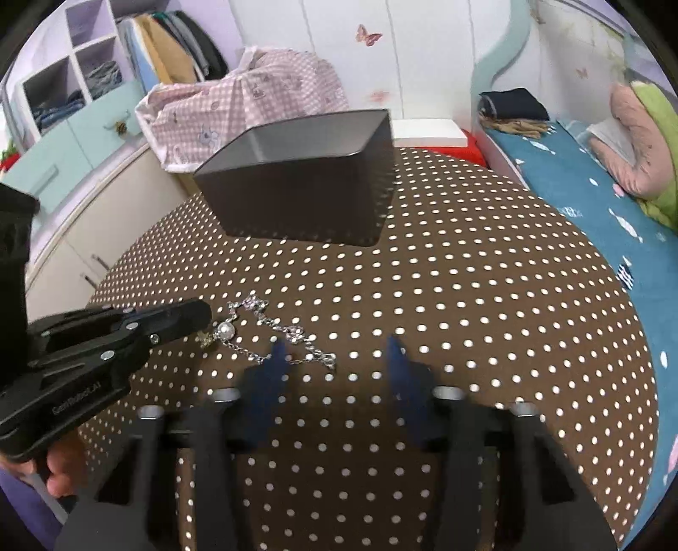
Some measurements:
1. Assess if the surface at <294, 165> is at a larger distance from the camera than the surface at <291, 236>. Answer in JSON.
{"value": false}
2. Please tell me the depth of the surface at <240, 299> as seen from the camera. [cm] Answer in JSON.
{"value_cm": 17}
3. How far into the scene is the surface at <462, 129>, counting from the camera (cm)? Answer in JSON.
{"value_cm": 112}
